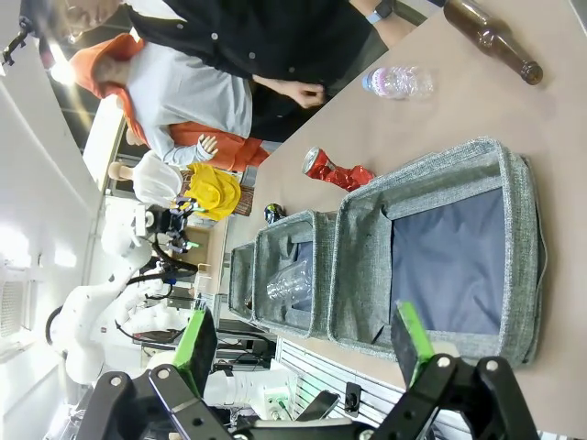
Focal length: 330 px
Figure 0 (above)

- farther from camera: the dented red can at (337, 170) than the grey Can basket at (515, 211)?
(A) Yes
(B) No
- A
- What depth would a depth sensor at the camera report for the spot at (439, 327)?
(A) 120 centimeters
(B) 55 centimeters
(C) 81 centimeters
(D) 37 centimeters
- D
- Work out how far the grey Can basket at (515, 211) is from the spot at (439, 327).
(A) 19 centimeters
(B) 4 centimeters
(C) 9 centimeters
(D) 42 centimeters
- A
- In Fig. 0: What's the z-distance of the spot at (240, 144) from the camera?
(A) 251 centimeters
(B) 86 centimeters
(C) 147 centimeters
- C
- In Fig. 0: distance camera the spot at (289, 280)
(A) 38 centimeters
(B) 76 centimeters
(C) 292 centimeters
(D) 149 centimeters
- B
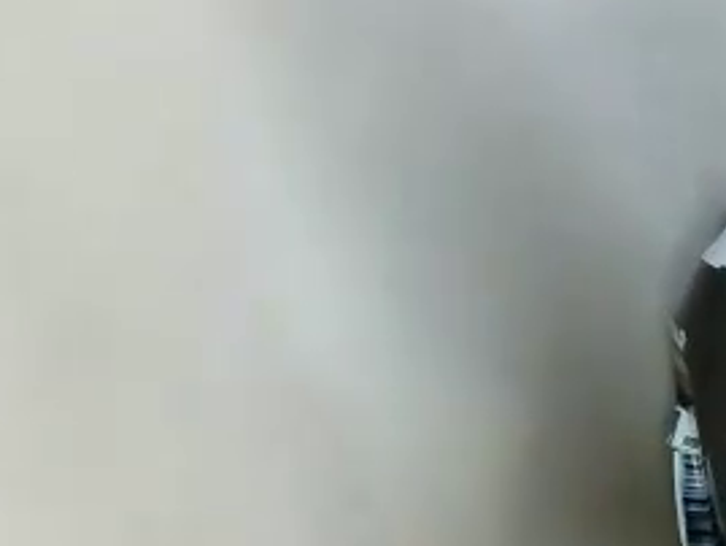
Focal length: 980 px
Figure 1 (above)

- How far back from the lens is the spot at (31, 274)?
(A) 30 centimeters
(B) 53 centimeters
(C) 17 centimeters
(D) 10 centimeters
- C
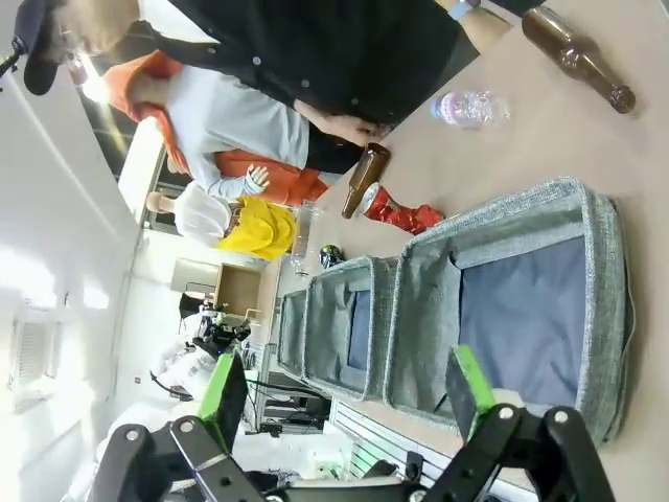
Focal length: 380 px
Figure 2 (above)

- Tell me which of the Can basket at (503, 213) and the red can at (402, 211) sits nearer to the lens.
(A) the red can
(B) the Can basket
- B
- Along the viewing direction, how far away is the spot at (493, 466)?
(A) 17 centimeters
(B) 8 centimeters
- B
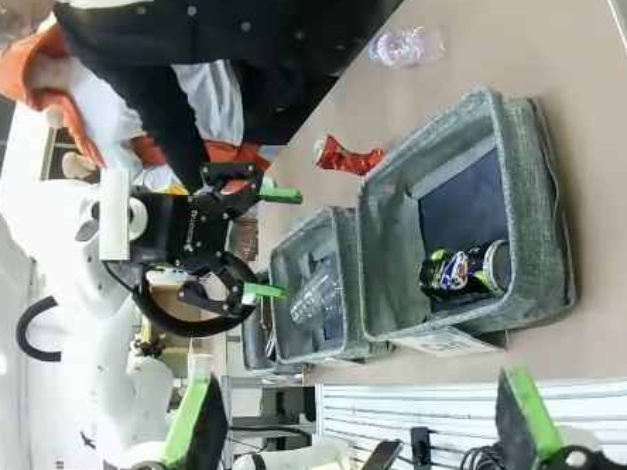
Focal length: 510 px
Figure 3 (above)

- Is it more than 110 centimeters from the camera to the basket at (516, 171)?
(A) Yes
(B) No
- B
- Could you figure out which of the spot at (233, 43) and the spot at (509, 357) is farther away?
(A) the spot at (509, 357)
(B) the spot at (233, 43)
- B
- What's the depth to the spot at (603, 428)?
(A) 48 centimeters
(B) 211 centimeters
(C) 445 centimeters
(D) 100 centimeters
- A
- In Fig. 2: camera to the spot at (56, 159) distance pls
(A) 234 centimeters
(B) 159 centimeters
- A
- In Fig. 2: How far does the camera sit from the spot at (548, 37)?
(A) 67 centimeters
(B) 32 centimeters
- B
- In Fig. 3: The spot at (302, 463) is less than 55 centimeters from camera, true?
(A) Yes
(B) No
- B
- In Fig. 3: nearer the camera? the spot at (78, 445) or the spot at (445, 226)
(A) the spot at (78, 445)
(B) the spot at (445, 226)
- B
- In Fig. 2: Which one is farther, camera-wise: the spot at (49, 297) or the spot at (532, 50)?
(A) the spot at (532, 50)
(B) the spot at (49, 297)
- B
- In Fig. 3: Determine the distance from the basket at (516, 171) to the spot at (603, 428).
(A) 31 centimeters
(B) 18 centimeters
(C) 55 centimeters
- A
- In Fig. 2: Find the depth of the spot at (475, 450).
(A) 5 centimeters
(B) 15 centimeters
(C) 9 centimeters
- C
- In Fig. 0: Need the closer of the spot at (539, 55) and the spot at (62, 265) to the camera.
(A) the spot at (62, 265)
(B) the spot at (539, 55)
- B
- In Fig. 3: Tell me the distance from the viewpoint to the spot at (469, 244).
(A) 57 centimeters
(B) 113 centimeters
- A
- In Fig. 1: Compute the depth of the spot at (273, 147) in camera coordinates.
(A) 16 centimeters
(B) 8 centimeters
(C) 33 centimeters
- A
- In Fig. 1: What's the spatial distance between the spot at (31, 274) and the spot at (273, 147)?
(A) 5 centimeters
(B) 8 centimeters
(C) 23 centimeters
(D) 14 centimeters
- A
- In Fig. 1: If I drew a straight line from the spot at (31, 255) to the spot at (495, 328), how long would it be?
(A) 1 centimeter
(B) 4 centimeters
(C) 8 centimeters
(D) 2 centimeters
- C
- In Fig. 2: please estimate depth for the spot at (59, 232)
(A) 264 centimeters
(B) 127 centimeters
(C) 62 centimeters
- A
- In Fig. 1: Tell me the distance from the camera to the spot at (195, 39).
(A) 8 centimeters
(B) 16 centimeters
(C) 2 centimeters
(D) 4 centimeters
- B
